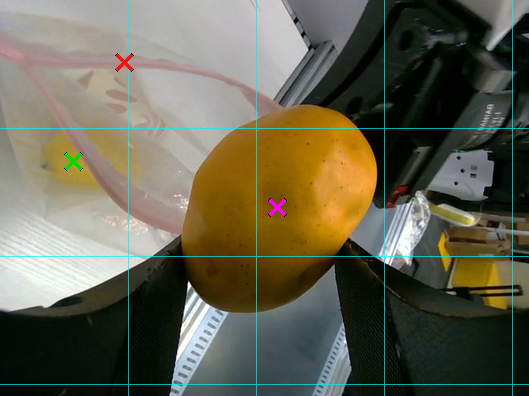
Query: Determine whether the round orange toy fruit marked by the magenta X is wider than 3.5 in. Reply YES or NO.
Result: NO.
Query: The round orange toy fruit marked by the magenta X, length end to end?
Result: 3.4 in.
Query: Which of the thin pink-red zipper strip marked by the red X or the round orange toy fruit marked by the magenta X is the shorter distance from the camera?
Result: The round orange toy fruit.
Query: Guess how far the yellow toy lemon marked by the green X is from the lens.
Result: 13.5 in.
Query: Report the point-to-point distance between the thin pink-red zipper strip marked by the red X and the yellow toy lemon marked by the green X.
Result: 5.2 in.
